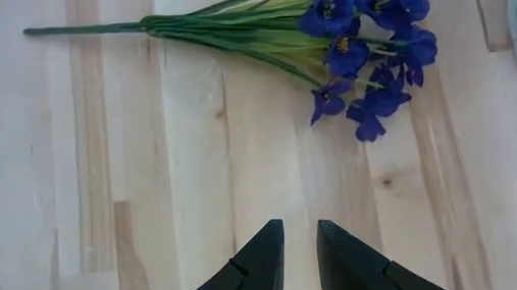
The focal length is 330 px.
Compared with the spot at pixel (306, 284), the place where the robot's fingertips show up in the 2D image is higher.
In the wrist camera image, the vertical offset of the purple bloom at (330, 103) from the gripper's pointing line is 28mm up.
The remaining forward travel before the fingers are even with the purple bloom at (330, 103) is 119mm.
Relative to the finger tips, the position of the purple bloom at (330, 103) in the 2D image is higher.
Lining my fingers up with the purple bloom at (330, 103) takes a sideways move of 24mm right.
